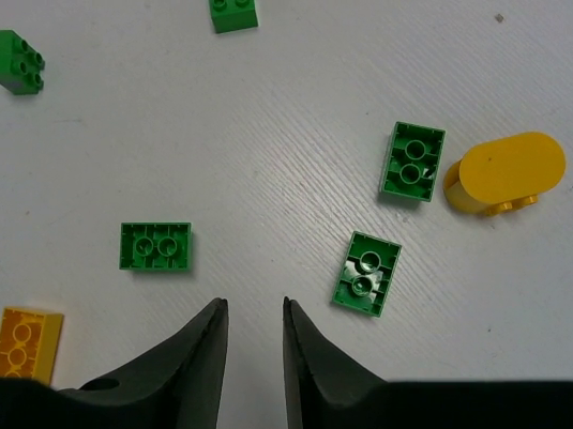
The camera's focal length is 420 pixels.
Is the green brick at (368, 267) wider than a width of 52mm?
Nope.
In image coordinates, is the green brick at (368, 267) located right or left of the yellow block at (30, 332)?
Right.
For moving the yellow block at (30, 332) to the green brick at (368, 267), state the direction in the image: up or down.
Up.
